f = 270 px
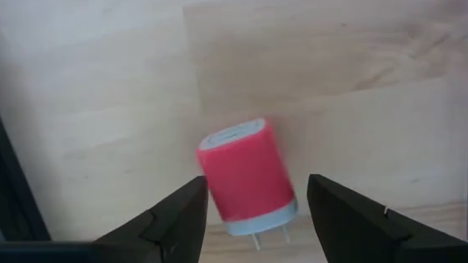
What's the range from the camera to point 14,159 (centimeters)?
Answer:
Depth: 12.1 centimeters.
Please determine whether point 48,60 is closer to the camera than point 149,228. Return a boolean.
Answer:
false
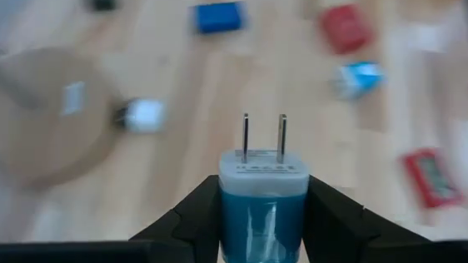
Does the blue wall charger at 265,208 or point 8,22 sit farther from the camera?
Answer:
Point 8,22 is deeper.
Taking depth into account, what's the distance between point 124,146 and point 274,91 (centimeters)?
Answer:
Around 18.1 centimeters.
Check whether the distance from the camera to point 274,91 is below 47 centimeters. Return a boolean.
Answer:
true
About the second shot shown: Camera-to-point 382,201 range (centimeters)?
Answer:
About 28.2 centimeters.
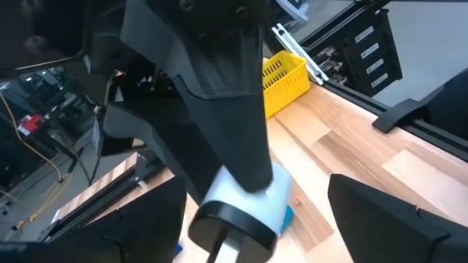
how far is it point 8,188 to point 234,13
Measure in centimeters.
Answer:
About 511.6 centimeters apart.
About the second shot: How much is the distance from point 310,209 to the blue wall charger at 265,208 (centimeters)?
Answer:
Roughly 1.5 centimeters.
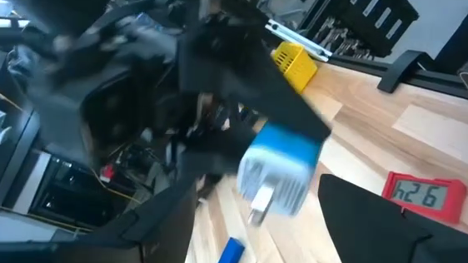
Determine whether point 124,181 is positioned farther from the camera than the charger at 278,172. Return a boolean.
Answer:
true
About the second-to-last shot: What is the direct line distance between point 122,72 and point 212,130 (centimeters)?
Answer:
It's about 7.4 centimeters.
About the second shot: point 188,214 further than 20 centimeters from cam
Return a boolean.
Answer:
false
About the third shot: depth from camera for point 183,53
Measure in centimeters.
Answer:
9.6 centimeters.
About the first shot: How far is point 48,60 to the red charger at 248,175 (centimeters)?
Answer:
Around 9.4 centimeters, point to point.
